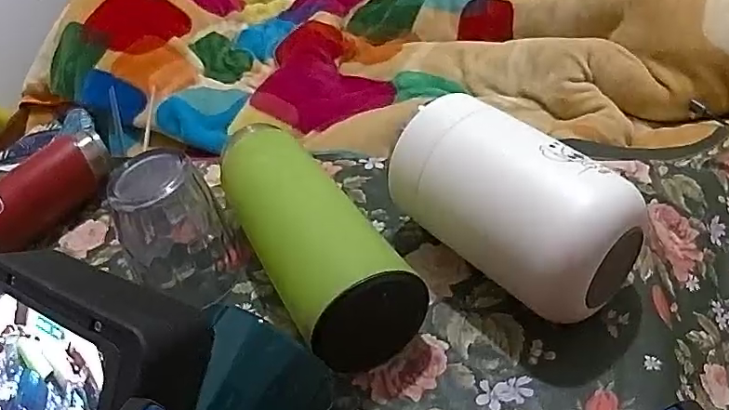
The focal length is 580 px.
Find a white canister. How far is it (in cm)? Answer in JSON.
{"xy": [546, 221], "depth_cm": 26.1}
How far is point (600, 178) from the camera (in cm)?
26.2
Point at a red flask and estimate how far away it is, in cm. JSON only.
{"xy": [24, 205], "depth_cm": 37.6}
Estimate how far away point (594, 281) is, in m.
0.262
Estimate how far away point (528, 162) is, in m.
0.277
